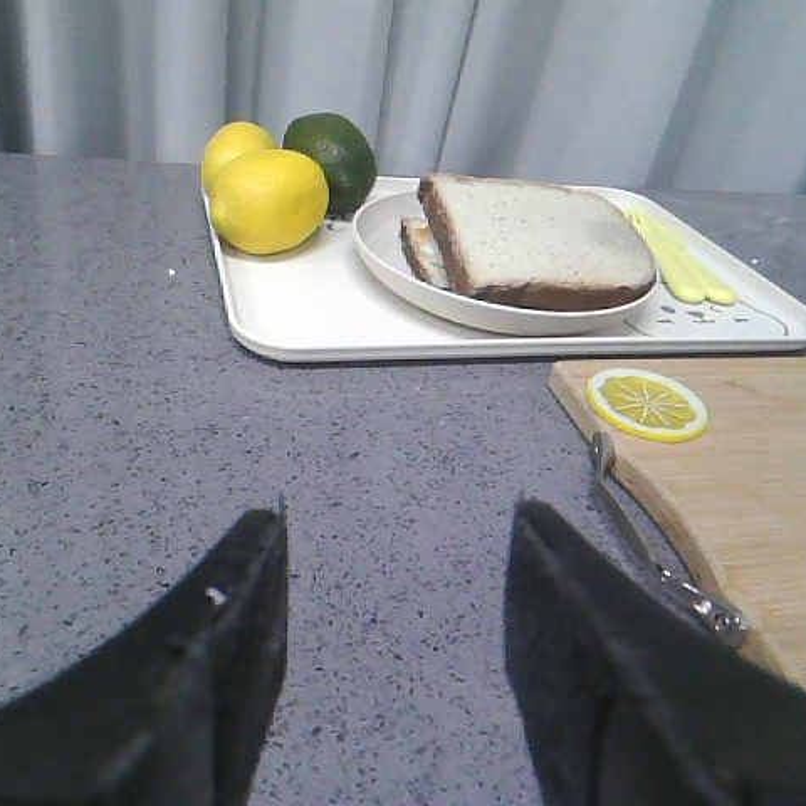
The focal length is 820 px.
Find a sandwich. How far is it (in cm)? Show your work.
Position in the image: (506, 242)
Edge pixels: (400, 228), (653, 260)
Size in the image = √((653 − 400)² + (260 − 228)²) = 255 px
Actual size ≈ 16.3 cm
Distance from the camera = focal length × actual size ÷ size in the image = 820 × 16.3 ÷ 255 = 52.4 cm
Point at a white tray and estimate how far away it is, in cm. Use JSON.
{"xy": [309, 303], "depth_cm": 48.2}
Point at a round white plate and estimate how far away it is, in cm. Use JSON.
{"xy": [376, 225], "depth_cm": 57.4}
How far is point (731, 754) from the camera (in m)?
0.060
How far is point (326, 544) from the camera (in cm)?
31.6
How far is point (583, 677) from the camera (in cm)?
8.4
